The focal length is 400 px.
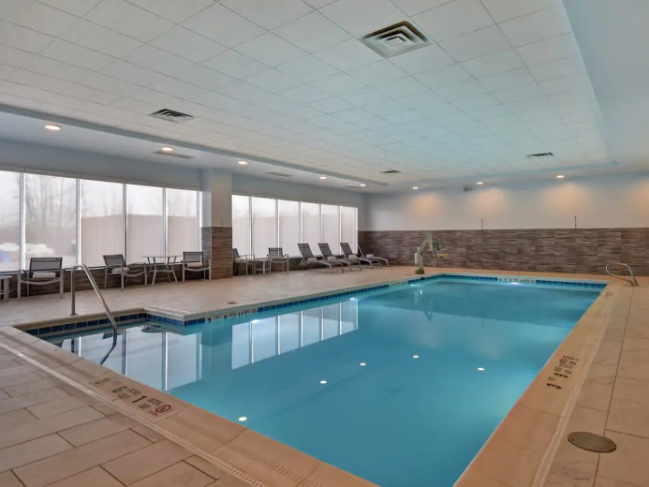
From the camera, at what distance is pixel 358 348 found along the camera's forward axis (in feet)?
14.9

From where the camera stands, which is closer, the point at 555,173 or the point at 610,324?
the point at 610,324

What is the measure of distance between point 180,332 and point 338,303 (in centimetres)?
293

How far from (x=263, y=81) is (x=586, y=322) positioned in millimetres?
4580

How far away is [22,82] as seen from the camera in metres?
4.48

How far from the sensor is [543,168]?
939 centimetres

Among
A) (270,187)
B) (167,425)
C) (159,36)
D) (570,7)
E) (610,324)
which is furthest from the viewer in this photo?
(270,187)

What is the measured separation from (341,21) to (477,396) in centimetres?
316

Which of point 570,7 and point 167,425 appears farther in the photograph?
point 570,7

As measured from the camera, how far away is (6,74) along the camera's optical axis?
4.25 meters

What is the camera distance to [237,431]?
82.6 inches

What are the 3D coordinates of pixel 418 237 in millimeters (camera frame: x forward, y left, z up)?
(13526, -3181, 205)

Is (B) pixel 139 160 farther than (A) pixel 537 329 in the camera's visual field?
Yes

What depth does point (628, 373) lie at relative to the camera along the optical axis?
9.27 feet

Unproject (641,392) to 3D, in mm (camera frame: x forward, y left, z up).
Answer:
(2463, -1996, -941)

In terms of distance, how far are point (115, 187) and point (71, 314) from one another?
3891 mm

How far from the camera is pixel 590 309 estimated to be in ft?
17.6

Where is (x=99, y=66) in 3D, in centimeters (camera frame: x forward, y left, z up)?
(404, 220, 174)

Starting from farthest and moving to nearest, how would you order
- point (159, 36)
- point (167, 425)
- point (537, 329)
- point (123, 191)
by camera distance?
1. point (123, 191)
2. point (537, 329)
3. point (159, 36)
4. point (167, 425)

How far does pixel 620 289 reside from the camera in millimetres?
7202

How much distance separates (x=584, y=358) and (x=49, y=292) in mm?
8071

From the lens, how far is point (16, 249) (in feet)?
23.3

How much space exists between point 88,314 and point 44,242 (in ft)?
10.2
